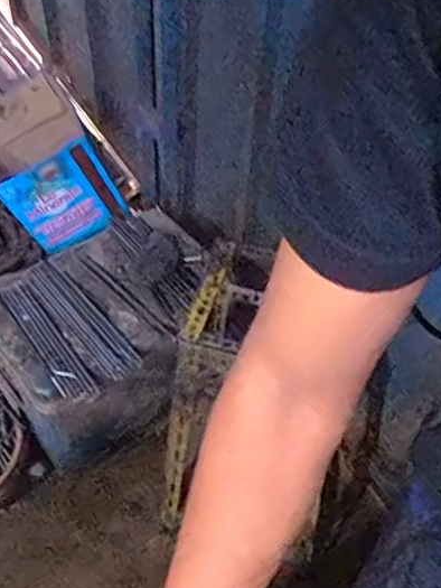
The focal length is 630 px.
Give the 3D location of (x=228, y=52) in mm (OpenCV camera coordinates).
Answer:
(17, -547, 1463)

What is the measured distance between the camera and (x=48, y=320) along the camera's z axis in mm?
1218

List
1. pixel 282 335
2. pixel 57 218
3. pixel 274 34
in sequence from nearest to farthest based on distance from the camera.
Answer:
pixel 282 335
pixel 274 34
pixel 57 218

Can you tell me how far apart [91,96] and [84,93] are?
0.144ft

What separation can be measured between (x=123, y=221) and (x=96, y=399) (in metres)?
0.46

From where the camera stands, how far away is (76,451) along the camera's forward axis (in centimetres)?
131.7

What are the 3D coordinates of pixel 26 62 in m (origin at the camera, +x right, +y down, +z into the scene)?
(-0.825, -0.981, 2.676)

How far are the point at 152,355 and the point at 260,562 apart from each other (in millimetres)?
871

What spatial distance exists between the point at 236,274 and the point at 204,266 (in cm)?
23.7

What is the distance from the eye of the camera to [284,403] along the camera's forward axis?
37.2 cm

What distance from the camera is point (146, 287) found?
131.4cm

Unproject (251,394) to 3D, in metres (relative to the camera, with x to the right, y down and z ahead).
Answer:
(0.018, 0.060, 0.374)

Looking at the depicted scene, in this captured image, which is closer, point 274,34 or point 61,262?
point 274,34

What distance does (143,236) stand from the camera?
1381 mm

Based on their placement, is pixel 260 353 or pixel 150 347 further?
pixel 150 347

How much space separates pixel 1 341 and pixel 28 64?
6.116 feet

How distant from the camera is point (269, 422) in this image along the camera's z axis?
37.6 centimetres

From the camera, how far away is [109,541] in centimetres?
129.9

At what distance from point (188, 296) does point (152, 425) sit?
1.058 feet

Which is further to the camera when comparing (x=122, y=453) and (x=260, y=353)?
(x=122, y=453)

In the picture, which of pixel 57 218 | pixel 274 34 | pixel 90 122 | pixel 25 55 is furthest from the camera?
pixel 25 55

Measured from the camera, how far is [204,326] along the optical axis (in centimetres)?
101.4

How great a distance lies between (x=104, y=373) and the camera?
3.845ft
